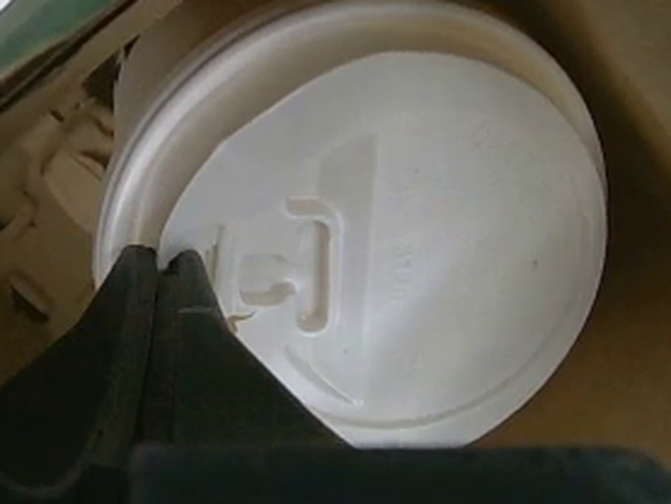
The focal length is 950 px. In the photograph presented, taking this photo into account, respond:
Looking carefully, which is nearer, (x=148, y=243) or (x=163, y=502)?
(x=163, y=502)

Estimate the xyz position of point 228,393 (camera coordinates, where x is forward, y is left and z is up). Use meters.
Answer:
(0.089, 0.010, -0.013)

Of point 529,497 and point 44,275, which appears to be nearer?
point 529,497

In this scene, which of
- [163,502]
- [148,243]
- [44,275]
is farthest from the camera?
[44,275]

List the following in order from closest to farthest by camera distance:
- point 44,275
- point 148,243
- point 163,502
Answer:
1. point 163,502
2. point 148,243
3. point 44,275

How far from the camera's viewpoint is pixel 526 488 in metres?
0.04

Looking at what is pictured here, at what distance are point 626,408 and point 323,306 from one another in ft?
0.19

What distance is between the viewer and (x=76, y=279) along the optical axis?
0.32 meters

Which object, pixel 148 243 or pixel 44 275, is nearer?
pixel 148 243

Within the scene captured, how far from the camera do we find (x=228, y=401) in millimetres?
87

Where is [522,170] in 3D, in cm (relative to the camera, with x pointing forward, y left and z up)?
(15.8, -3.0, 1.3)

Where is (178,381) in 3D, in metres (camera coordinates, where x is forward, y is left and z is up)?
(0.091, 0.015, -0.012)

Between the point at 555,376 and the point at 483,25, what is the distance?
0.236 feet

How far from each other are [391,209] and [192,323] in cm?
5.5

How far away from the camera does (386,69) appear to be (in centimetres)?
14.0

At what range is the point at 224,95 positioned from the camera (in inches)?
5.48

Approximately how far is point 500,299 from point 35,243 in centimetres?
19.2

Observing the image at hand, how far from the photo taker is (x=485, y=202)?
15.9 cm

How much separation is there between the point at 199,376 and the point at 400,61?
2.61 inches

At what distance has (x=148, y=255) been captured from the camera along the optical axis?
13.6cm

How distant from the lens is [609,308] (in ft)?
0.61

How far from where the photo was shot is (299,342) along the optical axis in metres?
0.16

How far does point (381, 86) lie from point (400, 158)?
0.01 m
